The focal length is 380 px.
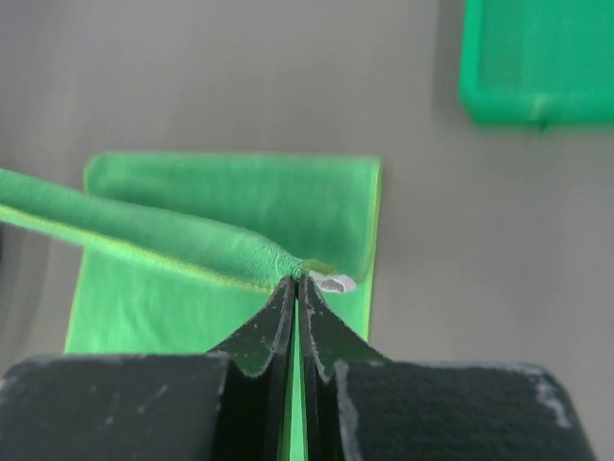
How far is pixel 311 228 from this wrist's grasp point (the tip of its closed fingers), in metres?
0.174

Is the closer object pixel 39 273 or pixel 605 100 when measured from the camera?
pixel 605 100

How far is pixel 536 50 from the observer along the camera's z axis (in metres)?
0.299

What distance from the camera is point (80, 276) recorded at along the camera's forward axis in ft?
1.243

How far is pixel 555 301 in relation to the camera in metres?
0.265

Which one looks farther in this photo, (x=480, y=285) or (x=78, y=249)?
(x=78, y=249)

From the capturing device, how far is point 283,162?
33.9 cm

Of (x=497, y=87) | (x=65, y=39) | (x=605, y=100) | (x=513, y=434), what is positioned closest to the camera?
(x=513, y=434)

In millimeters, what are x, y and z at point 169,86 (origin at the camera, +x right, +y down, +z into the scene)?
(-144, -154, 391)

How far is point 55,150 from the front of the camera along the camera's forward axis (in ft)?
1.375

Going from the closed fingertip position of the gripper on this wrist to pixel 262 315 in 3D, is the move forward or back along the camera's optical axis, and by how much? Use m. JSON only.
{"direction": "back", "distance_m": 0.048}

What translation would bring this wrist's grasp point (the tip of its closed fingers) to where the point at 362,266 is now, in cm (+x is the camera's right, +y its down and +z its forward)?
(4.8, 0.6, 15.5)

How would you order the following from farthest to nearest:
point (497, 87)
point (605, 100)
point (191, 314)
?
point (191, 314) > point (497, 87) > point (605, 100)

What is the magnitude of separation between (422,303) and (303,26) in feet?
0.917

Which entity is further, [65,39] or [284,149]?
[65,39]

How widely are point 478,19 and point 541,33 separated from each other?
0.286 ft

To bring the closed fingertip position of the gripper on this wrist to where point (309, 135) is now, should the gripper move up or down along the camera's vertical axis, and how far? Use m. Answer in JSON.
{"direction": "up", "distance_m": 0.108}

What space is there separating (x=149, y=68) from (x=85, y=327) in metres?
0.277

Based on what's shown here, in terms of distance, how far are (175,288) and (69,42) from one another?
1.101 ft

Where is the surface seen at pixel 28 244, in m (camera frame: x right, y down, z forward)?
(-0.304, 0.012, 0.406)

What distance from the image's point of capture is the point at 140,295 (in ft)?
1.166

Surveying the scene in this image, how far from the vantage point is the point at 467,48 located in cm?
25.3

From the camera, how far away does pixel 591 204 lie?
0.884 ft

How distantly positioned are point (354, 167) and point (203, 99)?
17.3 cm

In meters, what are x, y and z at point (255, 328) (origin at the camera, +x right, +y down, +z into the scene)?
(-0.013, 0.023, 0.092)

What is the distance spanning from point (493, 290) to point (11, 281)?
18.70 inches

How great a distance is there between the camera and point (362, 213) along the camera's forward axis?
1.021ft
